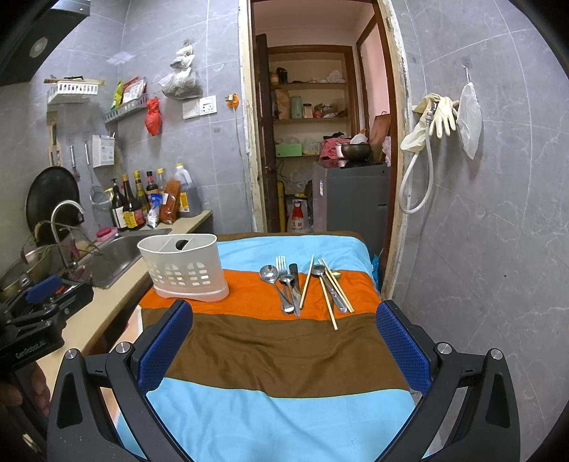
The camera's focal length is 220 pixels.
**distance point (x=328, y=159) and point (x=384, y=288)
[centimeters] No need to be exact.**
120 centimeters.

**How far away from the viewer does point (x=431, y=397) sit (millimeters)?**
41 millimeters.

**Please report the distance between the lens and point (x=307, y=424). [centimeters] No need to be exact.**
19 centimeters.

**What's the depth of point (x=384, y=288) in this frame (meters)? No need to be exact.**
1.21 meters.

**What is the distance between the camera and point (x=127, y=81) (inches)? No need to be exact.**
28 inches.

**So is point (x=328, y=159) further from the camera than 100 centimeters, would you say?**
Yes.

